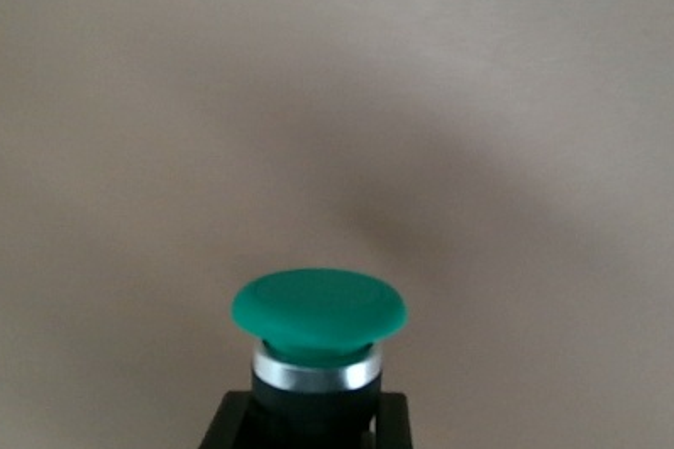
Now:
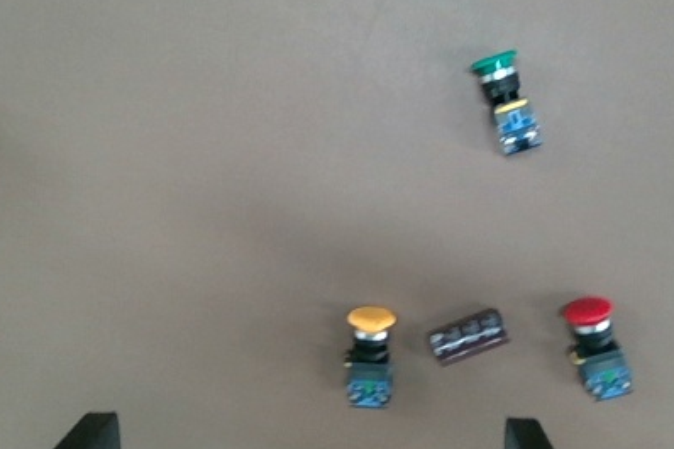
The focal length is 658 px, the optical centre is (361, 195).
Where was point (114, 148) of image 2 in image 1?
[12, 284]
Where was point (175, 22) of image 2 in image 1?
[138, 141]
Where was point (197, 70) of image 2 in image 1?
[153, 216]
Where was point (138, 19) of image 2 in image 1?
[85, 119]
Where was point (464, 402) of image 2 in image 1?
out of view
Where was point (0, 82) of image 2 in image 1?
out of view
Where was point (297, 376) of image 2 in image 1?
out of view
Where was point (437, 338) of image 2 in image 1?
out of view
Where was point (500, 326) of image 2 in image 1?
out of view
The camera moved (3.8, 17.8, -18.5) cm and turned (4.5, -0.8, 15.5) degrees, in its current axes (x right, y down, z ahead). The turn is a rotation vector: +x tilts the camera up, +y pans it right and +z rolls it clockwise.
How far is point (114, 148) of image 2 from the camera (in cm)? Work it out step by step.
Same point in image 1: (12, 284)
Lens distortion: small
Corrected for the turn = (12, 284) rotated by (-4.5, 0.8, -15.5) degrees = (61, 426)
Parallax in y = 426 − 148 = 278 px
Pixels from centre = 426 − 195 = 231 px
Depth = (focal length × move down − pixels from centre × move ahead) ÷ parallax = (658 × 17.8 − 231 × (-18.5)) ÷ 278 = (11712.4 − (-4273.5)) ÷ 278 = 15985.9 ÷ 278 = 57.5 cm
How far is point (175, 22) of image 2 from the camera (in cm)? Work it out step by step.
Same point in image 1: (138, 141)
Lens distortion: small
Corrected for the turn = (138, 141) rotated by (-4.5, 0.8, -15.5) degrees = (149, 252)
Parallax in y = 252 − 22 = 230 px
Pixels from centre = 252 − 195 = 57 px
Depth = (focal length × move down − pixels from centre × move ahead) ÷ parallax = (658 × 17.8 − 57 × (-18.5)) ÷ 230 = (11712.4 − (-1054.5)) ÷ 230 = 12766.9 ÷ 230 = 55.5 cm
